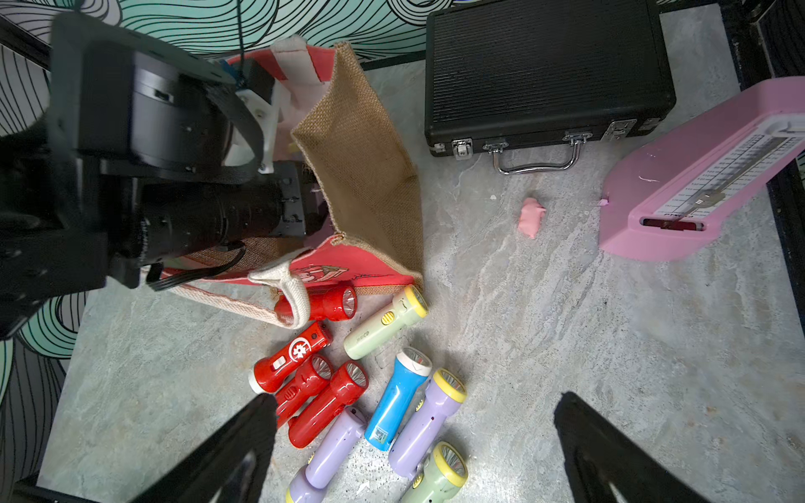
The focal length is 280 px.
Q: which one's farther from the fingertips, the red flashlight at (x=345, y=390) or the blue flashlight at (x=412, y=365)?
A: The red flashlight.
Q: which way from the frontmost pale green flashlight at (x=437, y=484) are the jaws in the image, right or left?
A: Left.
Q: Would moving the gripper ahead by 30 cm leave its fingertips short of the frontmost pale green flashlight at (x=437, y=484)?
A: No.
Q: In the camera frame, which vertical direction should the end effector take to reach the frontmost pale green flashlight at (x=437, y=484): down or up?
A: Down.
